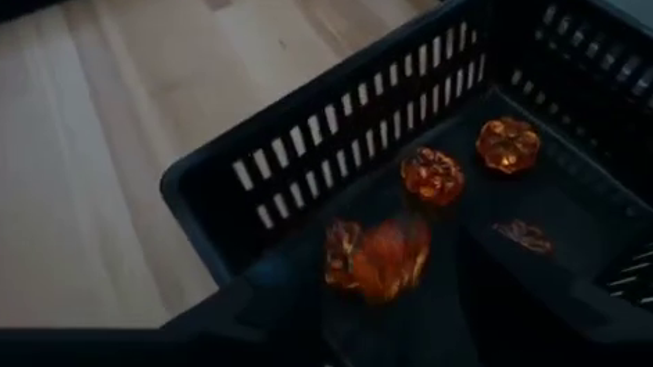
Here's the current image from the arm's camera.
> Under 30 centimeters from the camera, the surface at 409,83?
yes
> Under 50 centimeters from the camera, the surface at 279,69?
yes
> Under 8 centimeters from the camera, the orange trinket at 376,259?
no
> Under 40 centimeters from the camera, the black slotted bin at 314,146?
yes
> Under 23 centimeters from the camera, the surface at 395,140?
yes
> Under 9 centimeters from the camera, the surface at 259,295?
yes
